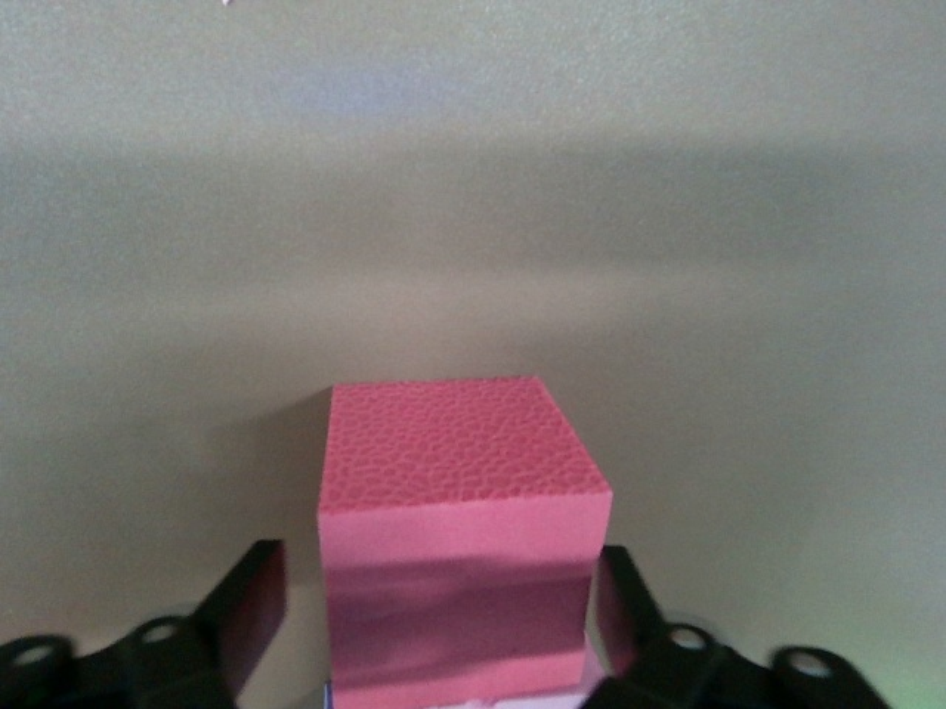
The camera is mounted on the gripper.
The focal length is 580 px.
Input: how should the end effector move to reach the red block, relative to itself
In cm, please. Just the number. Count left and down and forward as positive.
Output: (-0.8, -3.8, -4.6)
